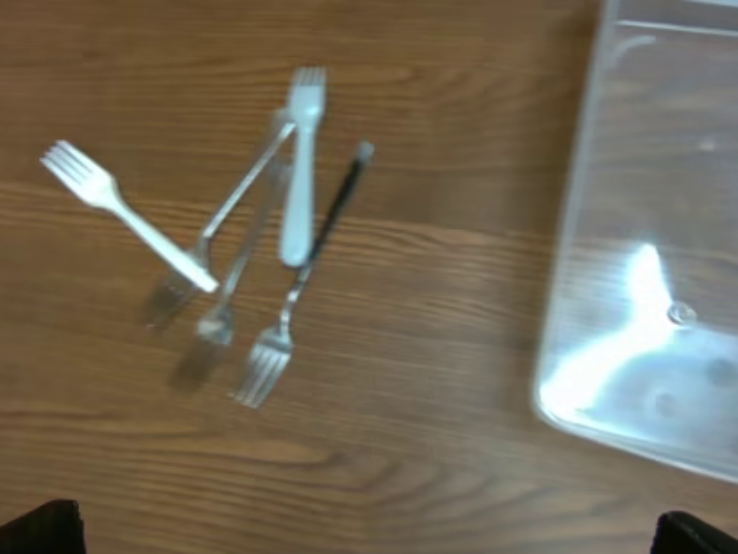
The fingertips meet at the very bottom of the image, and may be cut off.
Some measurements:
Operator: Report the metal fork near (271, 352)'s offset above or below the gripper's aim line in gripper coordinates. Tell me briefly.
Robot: Go 0.120 meters down.
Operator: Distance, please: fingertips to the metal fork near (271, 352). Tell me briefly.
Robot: approx 0.310 meters
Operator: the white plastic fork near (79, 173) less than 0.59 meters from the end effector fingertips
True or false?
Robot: true
